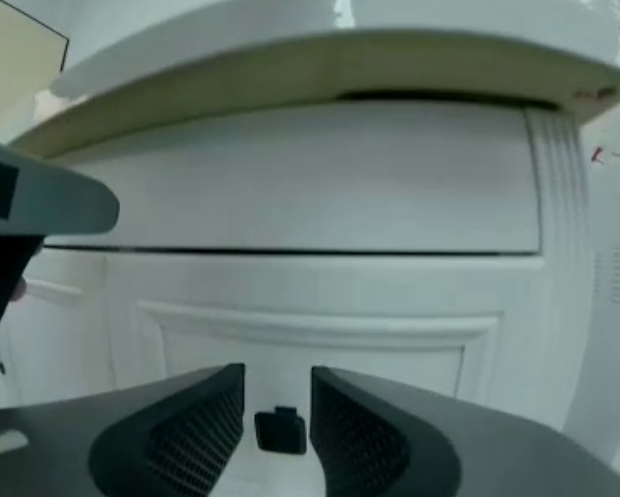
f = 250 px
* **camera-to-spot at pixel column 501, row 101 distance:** 0.134 m
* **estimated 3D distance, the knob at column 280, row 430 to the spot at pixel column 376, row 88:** 0.222 m
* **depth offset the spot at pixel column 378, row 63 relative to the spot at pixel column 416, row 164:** -0.029 m
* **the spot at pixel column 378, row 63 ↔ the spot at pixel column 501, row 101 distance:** 0.092 m
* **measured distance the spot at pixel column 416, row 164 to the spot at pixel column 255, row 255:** 0.111 m
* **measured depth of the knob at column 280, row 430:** 0.146 m
